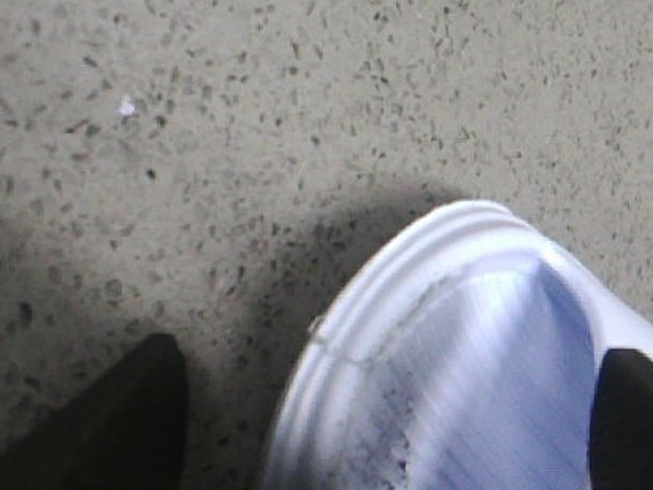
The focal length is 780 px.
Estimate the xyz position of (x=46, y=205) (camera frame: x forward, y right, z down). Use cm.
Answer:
(12.1, -4.1, -0.6)

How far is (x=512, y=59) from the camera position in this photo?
19.3 cm

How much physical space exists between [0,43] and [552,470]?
0.378ft

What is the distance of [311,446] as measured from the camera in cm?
11.8

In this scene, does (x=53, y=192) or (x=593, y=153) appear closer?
(x=53, y=192)

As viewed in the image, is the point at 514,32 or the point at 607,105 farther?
the point at 607,105

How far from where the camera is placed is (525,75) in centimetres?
19.7

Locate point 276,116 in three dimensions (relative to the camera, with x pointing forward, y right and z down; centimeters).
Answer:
(14.7, -0.9, -2.4)

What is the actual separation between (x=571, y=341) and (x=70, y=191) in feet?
0.317

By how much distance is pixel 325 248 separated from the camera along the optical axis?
15.4 cm

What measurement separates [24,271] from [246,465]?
51 mm

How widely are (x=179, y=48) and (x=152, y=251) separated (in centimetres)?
3.5

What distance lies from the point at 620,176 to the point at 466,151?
2.74 inches

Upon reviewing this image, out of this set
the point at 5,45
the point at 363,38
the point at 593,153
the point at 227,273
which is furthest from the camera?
the point at 593,153

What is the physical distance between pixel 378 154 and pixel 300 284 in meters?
0.033

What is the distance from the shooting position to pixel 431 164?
0.174m

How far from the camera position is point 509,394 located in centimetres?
15.3

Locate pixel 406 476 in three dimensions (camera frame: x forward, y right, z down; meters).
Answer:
(0.140, 0.014, 0.040)

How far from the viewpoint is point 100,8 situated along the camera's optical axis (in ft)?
0.413

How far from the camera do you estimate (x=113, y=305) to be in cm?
12.8

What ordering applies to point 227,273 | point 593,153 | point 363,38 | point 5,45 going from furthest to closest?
1. point 593,153
2. point 363,38
3. point 227,273
4. point 5,45

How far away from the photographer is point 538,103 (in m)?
0.200

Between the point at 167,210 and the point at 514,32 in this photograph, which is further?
the point at 514,32
